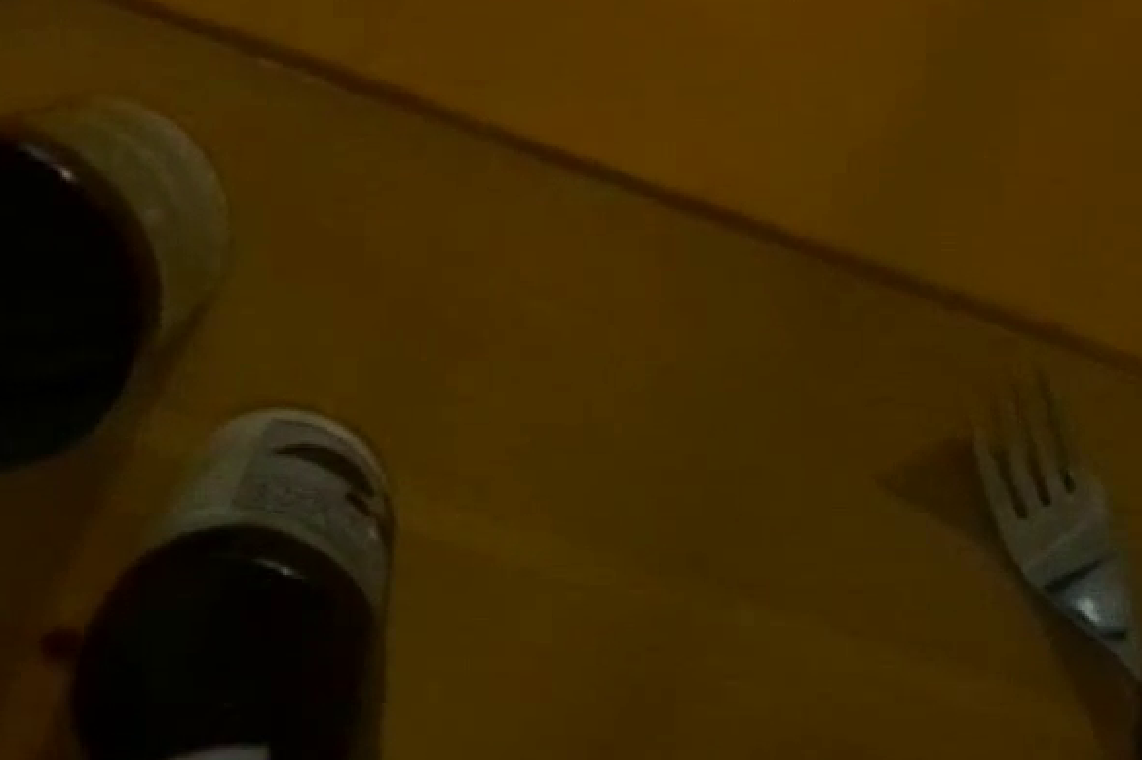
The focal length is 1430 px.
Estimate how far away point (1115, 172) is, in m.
0.272
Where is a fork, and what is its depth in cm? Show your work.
Position in the image: (1047, 501)
Opposite edges: (1016, 565), (1110, 517)
Size in pixels = sqrt((1110 - 1016)**2 + (565 - 517)**2) = 106 px
Real size ~ 2.1 cm
Depth = focal length * real size / size in pixels = 1430 * 2.1 / 106 = 28.3 cm
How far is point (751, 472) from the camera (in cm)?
28.9
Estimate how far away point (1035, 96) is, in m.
0.268
